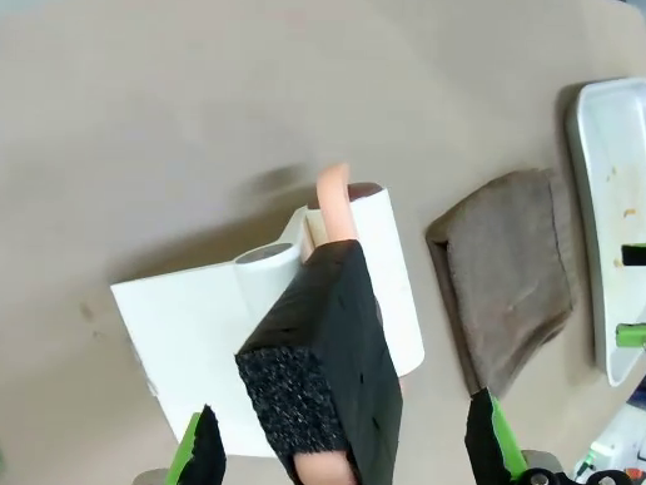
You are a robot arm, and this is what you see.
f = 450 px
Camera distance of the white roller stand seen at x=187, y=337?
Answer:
8.0 inches.
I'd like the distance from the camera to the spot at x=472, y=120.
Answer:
13.6 inches.
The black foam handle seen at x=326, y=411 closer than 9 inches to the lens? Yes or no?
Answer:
Yes.
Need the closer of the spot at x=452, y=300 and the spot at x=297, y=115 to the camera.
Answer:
The spot at x=297, y=115.
